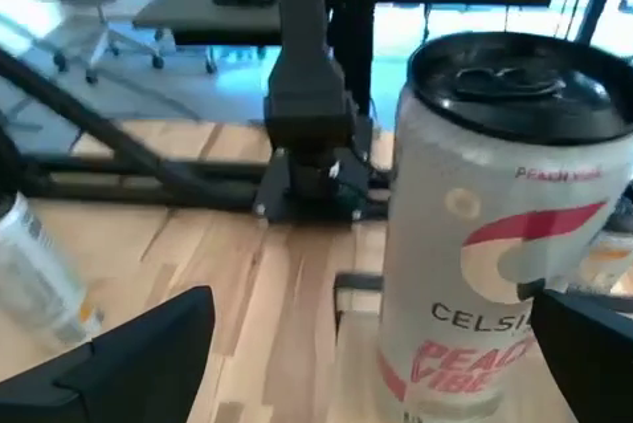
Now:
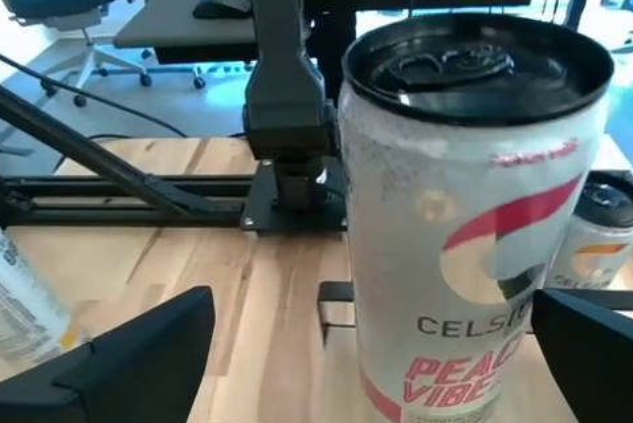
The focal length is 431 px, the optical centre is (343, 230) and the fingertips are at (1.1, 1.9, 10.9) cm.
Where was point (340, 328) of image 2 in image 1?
[352, 312]
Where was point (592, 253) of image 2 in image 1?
[597, 258]
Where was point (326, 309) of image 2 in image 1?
[339, 296]
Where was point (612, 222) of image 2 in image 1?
[618, 227]
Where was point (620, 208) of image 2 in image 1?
[627, 215]
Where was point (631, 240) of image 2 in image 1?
out of view
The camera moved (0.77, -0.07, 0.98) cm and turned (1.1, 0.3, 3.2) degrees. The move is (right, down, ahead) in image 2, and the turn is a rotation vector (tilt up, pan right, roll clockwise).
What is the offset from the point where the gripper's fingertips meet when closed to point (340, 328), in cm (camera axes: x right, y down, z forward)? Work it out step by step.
Same point in image 1: (352, 312)
Lens distortion: small
Corrected for the turn = (352, 312) rotated by (-1.1, -0.3, -3.2) degrees = (355, 320)
Parallax in x = 355 - 340 = 15 px
Pixels from centre = 355 - 343 = 12 px
Depth = (focal length * move right - pixels from centre * move ahead) / parallax = (431 * 0.77 - 12 * 0.98) / 15 = (331.87 - 11.76) / 15 = 320.11 / 15 = 21.3 cm
Right of the camera = (x - centre x) * depth / focal length = (340 - 343) * 21.3 / 431 = -0.1 cm
Down from the camera = (y - centre y) * depth / focal length = (328 - 230) * 21.3 / 431 = 4.8 cm
From the fingertips = (right, down, depth) - fingertips = (-0.1, 4.8, 21.3) - (1.1, 1.9, 10.9) = (-1.2, 2.9, 10.4) cm
Between the fingers? no
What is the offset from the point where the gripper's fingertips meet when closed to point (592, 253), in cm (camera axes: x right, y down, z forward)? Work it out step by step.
Same point in image 1: (597, 258)
Lens distortion: small
Corrected for the turn = (597, 258) rotated by (-1.1, -0.3, -3.2) degrees = (596, 252)
Parallax in x = 596 - 592 = 4 px, too small to triangulate
Depth: about 26.9 cm
Right of the camera: about 15.7 cm
Down from the camera: about 1.5 cm
From the fingertips = (right, down, depth) - fingertips = (15.7, 1.5, 26.9) - (1.1, 1.9, 10.9) = (14.6, -0.4, 16.0) cm
Between the fingers? no
